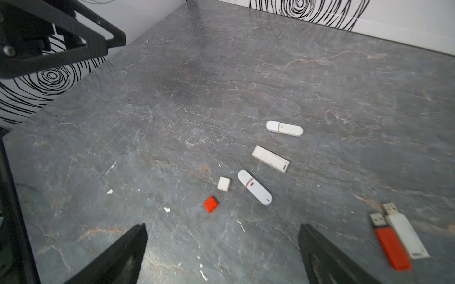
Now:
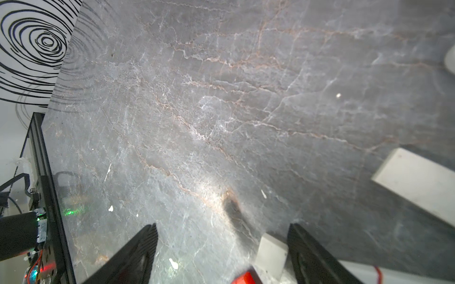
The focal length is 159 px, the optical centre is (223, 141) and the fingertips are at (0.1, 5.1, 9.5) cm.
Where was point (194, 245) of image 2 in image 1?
[183, 195]
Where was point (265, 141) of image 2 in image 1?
[221, 146]
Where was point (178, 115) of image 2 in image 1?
[178, 135]
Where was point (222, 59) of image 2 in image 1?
[204, 115]
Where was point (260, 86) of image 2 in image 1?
[219, 127]
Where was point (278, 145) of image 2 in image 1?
[226, 148]
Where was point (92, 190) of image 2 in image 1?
[87, 182]
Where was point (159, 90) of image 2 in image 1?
[166, 123]
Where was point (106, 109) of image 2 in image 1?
[116, 129]
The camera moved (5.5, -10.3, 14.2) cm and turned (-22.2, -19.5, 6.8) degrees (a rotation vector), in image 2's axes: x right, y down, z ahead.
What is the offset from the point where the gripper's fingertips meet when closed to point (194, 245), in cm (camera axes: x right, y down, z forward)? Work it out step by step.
Same point in image 1: (183, 195)
Lens distortion: small
Corrected for the turn = (183, 195) rotated by (22.2, 19.5, -6.8) degrees = (242, 131)
Disparity in y = 131 − 245 = -114 px
Pixels from centre = 131 − 141 = -10 px
Depth = (focal length × move down − pixels from centre × move ahead) / disparity = (159 × (-10.3) − (-10) × 14.2) / (-114) = (-1637.7 − (-142)) / (-114) = -1495.7 / (-114) = 13.1 cm
Right of the camera ≈ -2.3 cm
Down from the camera ≈ 8.0 cm
Offset = (right, down, depth) − fingertips = (-2.3, 8.0, 13.1) − (0.1, 5.1, 9.5) = (-2.4, 2.9, 3.6) cm
Would the fingertips close on that exact spot? no
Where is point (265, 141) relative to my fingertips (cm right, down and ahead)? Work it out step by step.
Same point in image 1: (221, 146)
Lens distortion: small
Corrected for the turn = (221, 146) rotated by (22.2, 19.5, -6.8) degrees = (276, 76)
Disparity in y = 76 − 141 = -65 px
Pixels from centre = 76 − 141 = -65 px
Depth = (focal length × move down − pixels from centre × move ahead) / disparity = (159 × (-10.3) − (-65) × 14.2) / (-65) = (-1637.7 − (-923)) / (-65) = -714.7 / (-65) = 11.0 cm
Right of the camera = (x − centre x) × depth / focal length = (265 − 223) × 11.0 / 159 = 2.9 cm
Down from the camera = (y − centre y) × depth / focal length = (141 − 141) × 11.0 / 159 = 0.0 cm
Offset = (right, down, depth) − fingertips = (2.9, 0.0, 11.0) − (0.1, 5.1, 9.5) = (2.8, -5.1, 1.5) cm
Would the fingertips close on that exact spot? no
